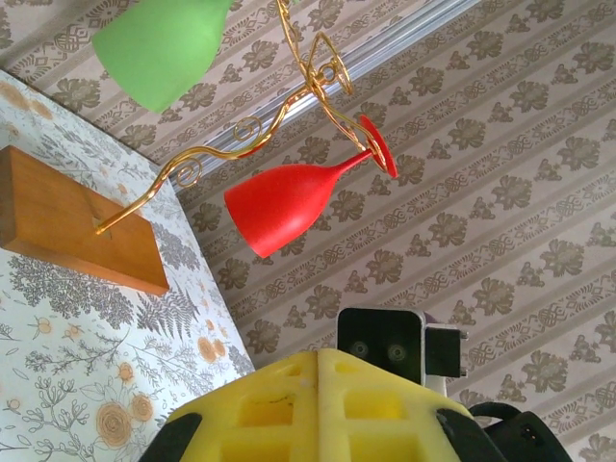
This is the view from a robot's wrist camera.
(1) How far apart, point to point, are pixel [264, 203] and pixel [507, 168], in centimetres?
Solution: 53.3 cm
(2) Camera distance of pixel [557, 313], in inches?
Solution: 24.8 in
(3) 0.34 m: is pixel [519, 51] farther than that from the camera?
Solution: yes
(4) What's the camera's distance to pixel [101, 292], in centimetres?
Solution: 40.9 cm
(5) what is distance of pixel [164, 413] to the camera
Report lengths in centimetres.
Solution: 39.5 cm
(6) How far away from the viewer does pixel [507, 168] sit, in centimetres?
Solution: 69.9 cm
